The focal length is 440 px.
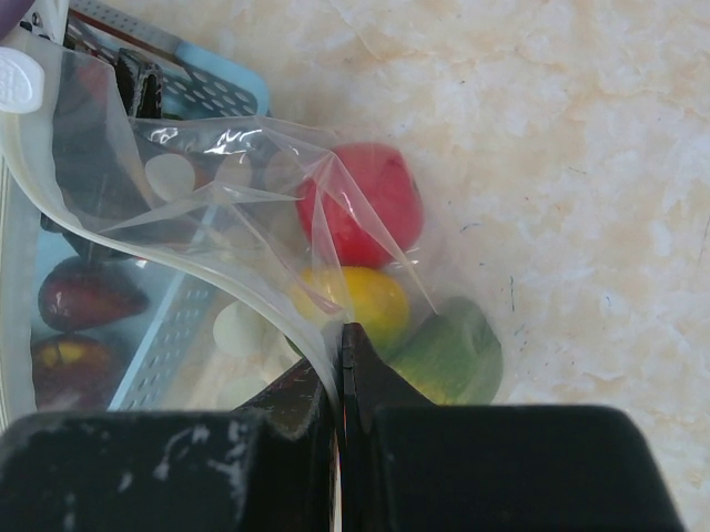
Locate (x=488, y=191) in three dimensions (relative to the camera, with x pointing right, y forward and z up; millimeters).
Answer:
(96, 310, 56)

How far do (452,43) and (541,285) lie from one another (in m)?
0.19

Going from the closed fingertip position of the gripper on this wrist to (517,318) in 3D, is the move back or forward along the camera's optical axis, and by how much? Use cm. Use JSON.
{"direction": "forward", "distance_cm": 15.3}

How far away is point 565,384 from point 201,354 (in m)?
0.26

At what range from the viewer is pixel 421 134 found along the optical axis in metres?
0.32

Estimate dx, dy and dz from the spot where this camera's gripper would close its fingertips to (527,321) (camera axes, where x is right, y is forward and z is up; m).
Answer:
(0.124, 0.152, -0.016)

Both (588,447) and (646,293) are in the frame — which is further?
(646,293)

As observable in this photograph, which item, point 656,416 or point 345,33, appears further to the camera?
point 345,33

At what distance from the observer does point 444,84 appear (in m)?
0.32

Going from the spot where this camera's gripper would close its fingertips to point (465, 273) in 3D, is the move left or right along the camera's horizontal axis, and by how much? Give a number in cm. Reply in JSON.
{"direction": "right", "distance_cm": 8.2}

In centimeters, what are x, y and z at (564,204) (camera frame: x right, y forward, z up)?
(14.8, 30.6, 4.6)

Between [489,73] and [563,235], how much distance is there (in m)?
0.13

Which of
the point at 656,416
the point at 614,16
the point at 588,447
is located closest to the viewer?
the point at 588,447

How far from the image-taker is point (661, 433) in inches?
11.40

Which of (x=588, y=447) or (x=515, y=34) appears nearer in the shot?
(x=588, y=447)

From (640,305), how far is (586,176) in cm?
9.7

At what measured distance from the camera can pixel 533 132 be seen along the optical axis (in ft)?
1.02

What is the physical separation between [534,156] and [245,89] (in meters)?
0.20

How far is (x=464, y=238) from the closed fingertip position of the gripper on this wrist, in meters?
0.18

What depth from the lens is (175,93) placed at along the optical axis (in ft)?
1.00

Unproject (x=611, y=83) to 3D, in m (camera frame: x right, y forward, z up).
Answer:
(0.185, 0.310, 0.134)

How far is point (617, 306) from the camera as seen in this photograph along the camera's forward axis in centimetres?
29.8

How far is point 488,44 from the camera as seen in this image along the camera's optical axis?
319 millimetres

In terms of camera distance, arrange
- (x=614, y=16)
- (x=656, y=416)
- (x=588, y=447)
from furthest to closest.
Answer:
(x=614, y=16) → (x=656, y=416) → (x=588, y=447)

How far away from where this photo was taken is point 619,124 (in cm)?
30.8

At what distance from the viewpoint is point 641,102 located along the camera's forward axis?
30.8 cm

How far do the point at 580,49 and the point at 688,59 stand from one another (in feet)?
0.24
